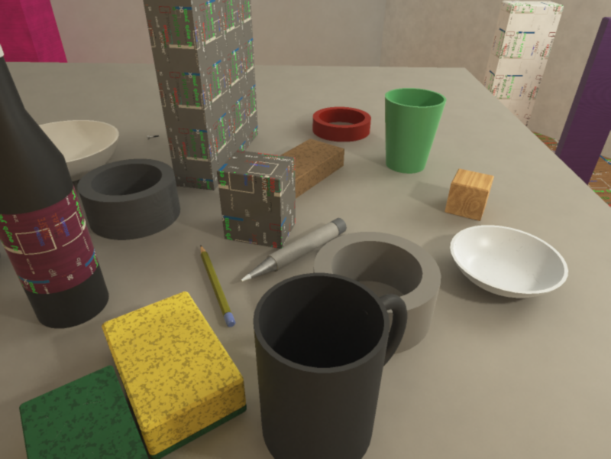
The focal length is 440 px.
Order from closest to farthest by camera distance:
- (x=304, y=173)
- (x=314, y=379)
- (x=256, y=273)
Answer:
(x=314, y=379)
(x=256, y=273)
(x=304, y=173)

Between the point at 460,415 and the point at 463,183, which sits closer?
the point at 460,415

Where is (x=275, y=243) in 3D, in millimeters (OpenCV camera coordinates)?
(-32, 15, 470)

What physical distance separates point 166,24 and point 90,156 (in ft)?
0.64

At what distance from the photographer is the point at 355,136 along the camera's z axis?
706 millimetres

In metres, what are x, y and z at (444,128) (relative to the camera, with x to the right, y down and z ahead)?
(0.236, -0.171, 0.756)

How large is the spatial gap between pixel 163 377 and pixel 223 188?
0.681 feet

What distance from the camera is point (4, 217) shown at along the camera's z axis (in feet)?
1.03

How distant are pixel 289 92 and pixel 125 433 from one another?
30.28 inches

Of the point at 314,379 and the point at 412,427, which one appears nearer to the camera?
the point at 314,379

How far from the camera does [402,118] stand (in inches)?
22.44

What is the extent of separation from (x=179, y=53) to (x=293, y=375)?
0.39 metres

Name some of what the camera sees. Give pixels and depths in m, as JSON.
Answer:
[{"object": "cube", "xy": [469, 194], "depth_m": 0.509}, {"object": "pencil", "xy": [217, 288], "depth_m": 0.410}, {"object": "box", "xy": [257, 197], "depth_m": 0.444}]

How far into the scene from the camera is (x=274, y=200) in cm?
44.0

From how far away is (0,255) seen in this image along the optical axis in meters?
0.45

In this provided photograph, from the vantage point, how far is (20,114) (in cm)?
30.0

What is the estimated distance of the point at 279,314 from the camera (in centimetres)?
28.4

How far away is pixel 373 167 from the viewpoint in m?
0.63
